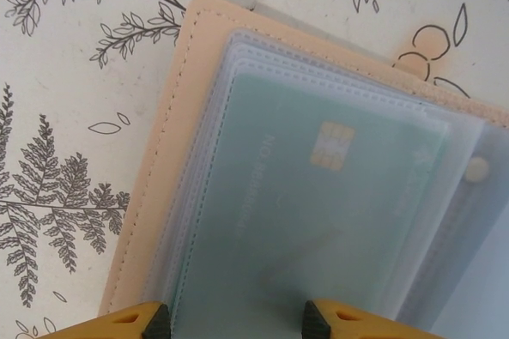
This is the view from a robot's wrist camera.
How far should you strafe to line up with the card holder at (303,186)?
Close to 1.7cm right.
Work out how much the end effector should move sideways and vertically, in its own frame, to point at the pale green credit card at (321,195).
Move 2.2cm right and 3.3cm up.
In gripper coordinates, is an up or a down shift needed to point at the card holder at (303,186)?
The gripper should go up.
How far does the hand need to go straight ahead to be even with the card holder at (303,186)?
About 1.1cm, forward only.
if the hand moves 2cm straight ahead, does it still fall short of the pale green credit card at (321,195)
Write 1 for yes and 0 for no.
0
